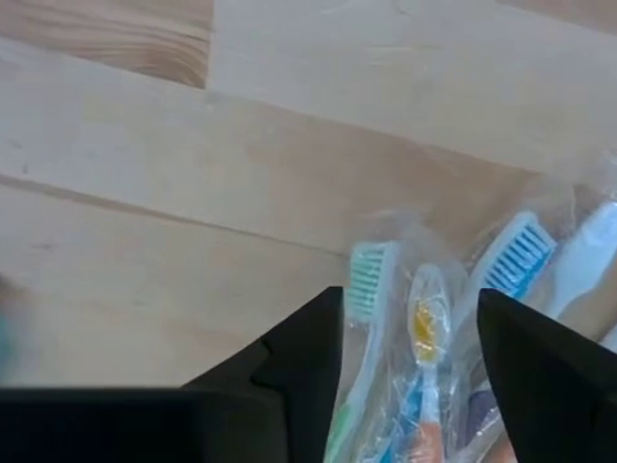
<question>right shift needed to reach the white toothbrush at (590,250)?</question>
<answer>Yes.</answer>
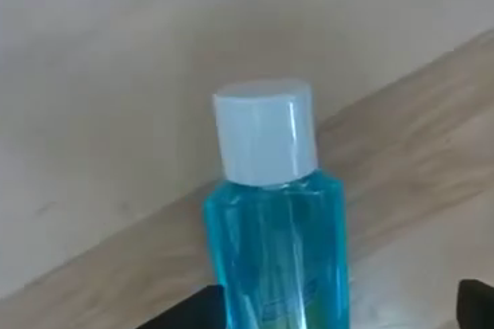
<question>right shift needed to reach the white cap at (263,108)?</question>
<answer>No.</answer>
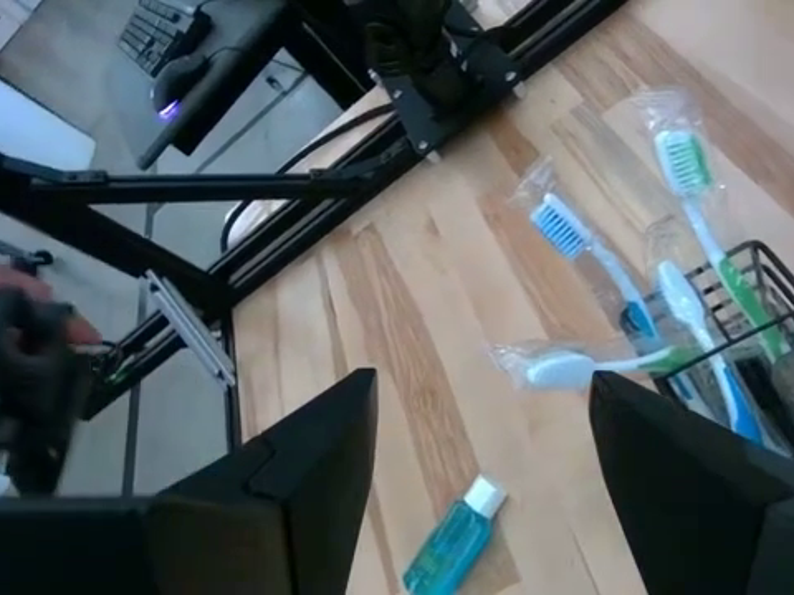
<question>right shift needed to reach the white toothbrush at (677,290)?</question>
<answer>Yes.</answer>
